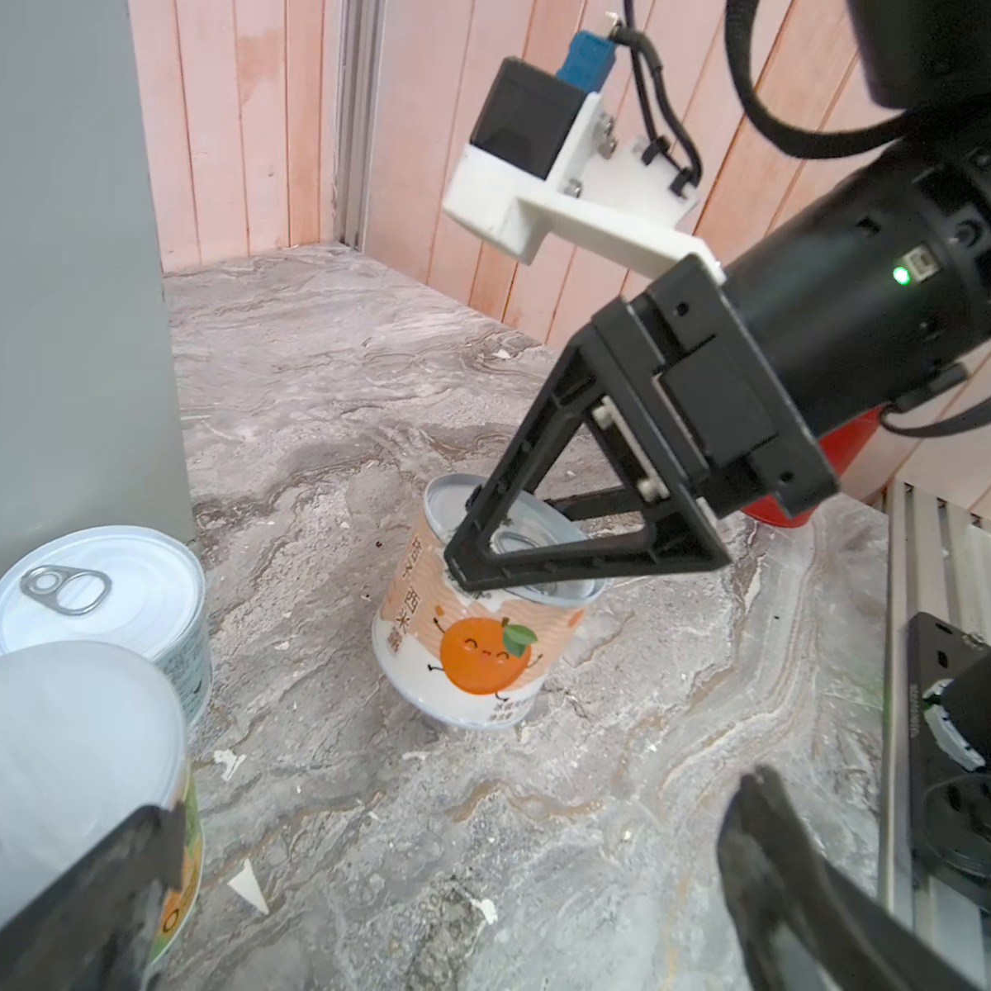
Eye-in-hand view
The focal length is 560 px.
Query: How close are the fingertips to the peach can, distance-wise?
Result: 100 mm
